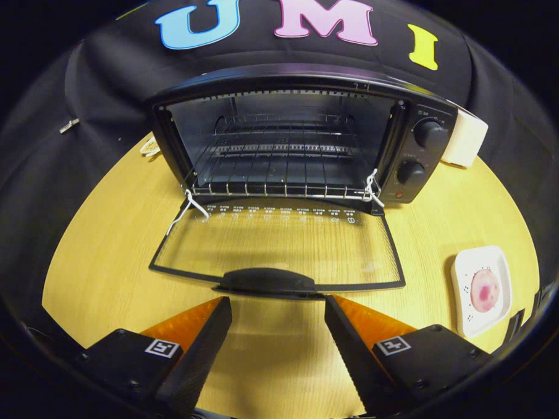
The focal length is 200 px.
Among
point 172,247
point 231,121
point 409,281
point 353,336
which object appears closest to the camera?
point 353,336

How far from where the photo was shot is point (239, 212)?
274 millimetres

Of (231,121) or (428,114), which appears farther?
(231,121)

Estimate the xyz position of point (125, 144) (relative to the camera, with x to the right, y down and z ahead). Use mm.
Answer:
(-655, -327, 636)

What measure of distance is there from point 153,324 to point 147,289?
0.055 m

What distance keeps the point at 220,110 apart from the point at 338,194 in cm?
27.7

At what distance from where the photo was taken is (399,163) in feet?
0.663

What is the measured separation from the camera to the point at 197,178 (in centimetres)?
26.9

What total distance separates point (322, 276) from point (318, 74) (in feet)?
0.764

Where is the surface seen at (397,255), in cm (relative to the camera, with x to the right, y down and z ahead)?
(14.8, 6.4, 21.7)

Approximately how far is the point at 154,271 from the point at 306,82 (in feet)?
0.969

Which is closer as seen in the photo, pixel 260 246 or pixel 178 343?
pixel 178 343

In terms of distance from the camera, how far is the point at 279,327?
0.170 meters

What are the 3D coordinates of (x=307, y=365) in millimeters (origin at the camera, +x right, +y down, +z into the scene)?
(27, 173, 137)

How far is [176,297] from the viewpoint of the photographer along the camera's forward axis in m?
0.192

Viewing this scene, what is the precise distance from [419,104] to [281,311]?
0.280 m

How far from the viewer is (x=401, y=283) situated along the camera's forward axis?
0.623 feet

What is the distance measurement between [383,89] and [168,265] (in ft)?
1.066

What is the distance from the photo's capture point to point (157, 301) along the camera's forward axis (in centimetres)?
18.6

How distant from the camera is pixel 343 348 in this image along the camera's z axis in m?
0.089

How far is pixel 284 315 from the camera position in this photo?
179 millimetres

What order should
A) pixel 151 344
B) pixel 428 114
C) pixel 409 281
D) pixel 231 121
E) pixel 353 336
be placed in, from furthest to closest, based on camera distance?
pixel 231 121 > pixel 409 281 > pixel 428 114 > pixel 353 336 > pixel 151 344

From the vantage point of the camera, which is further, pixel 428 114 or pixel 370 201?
pixel 370 201
